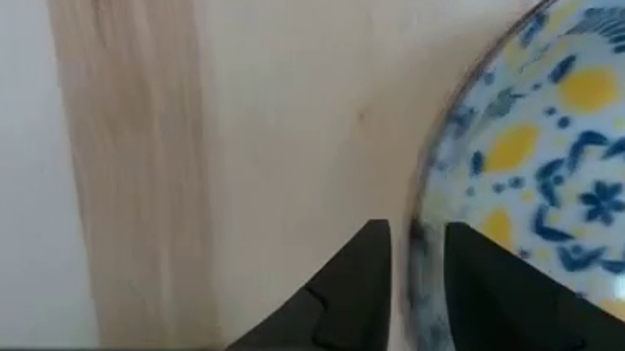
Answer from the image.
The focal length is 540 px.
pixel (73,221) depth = 15.9 cm.
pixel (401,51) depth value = 14.5 cm.
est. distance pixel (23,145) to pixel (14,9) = 3.7 cm.
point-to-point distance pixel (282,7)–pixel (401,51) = 3.4 cm.
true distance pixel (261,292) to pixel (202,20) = 7.8 cm.
